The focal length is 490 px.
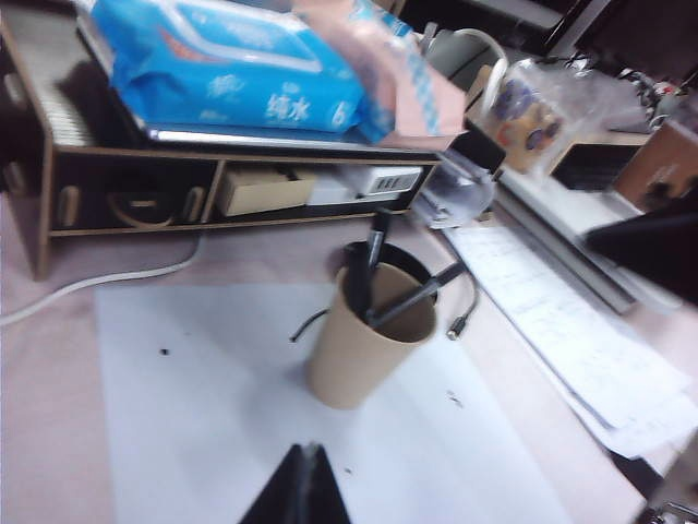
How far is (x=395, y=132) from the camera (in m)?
0.422

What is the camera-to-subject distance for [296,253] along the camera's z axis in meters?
0.474

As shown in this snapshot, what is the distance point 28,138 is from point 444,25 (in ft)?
2.100

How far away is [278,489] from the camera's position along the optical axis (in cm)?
8.3

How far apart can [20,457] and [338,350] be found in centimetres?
18.2

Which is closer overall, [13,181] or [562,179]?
[13,181]

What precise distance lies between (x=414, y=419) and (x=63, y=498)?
23.5 cm

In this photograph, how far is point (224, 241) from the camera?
0.442 metres

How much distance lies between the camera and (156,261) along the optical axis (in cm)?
39.3

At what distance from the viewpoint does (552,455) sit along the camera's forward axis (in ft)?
1.370

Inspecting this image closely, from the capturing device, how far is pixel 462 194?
547mm

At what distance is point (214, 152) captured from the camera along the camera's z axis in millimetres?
340

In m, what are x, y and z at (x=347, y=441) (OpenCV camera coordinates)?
(-0.008, 0.124, 0.345)

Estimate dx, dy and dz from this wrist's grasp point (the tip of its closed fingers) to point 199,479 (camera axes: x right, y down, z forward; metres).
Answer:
(-0.082, 0.086, 0.191)

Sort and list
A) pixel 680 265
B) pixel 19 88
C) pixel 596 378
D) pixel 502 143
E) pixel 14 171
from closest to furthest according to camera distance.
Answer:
1. pixel 680 265
2. pixel 19 88
3. pixel 14 171
4. pixel 596 378
5. pixel 502 143

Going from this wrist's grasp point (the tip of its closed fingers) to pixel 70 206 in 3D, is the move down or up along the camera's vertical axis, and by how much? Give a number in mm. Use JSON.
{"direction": "up", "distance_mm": 72}

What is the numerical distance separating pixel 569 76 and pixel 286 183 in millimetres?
480

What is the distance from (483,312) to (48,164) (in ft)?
1.362

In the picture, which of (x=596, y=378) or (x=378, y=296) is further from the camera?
(x=596, y=378)

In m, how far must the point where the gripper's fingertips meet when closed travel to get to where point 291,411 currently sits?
0.260

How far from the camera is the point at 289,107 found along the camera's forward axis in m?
0.361

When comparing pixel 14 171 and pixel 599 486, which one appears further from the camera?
pixel 599 486

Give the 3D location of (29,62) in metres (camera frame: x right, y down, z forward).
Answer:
(-0.210, -0.129, 0.317)

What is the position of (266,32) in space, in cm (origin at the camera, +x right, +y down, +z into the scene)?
(-7.2, -18.2, 39.2)

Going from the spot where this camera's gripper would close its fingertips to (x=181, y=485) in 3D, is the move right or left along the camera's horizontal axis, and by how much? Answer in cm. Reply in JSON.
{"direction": "left", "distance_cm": 9.0}

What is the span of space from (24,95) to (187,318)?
0.565ft

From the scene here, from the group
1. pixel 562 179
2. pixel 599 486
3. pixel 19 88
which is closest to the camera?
pixel 19 88
